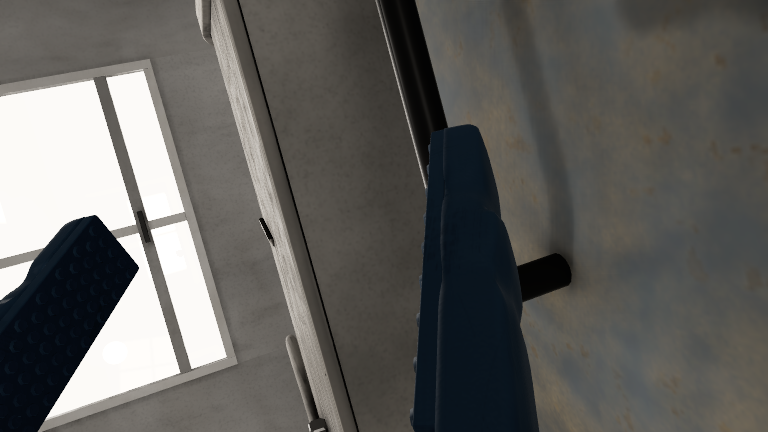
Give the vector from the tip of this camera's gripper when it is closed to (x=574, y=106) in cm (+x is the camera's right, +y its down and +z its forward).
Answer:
(4.2, -2.0, 2.6)

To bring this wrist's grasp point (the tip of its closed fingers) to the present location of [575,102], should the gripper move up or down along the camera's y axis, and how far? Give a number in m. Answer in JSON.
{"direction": "up", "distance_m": 0.021}

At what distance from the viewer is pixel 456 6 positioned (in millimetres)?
208

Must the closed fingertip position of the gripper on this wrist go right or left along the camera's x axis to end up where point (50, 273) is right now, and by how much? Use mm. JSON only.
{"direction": "left", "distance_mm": 97}

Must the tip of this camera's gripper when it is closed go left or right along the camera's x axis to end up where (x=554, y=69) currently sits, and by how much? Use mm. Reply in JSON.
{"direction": "right", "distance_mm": 37}

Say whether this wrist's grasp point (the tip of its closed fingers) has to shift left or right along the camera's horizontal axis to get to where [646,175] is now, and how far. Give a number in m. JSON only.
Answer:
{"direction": "right", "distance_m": 0.054}

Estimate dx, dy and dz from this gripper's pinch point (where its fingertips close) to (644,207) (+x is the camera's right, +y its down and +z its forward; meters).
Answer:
(0.055, 0.009, 0.011)

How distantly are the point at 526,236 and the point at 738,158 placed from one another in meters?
0.09

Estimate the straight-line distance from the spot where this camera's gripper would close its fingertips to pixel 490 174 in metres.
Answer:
0.02

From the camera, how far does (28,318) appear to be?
13.0 cm

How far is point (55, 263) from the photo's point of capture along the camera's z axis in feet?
0.46

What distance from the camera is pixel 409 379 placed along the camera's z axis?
55.5 cm

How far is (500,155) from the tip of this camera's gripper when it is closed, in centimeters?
7.8

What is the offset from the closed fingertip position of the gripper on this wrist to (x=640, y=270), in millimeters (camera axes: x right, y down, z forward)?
(58, 27, 19)

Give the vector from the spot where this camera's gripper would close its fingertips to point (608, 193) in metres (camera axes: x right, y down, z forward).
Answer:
(0.050, 0.005, 0.023)

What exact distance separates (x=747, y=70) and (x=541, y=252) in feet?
0.32

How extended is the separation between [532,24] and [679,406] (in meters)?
0.12

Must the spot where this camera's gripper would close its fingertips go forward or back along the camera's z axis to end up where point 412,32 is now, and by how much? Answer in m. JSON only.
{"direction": "forward", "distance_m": 0.035}

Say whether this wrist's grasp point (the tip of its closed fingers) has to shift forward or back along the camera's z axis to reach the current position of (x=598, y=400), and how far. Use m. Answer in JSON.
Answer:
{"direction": "forward", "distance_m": 0.055}

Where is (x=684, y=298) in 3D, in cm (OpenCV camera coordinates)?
(7.7, 2.1, 14.3)
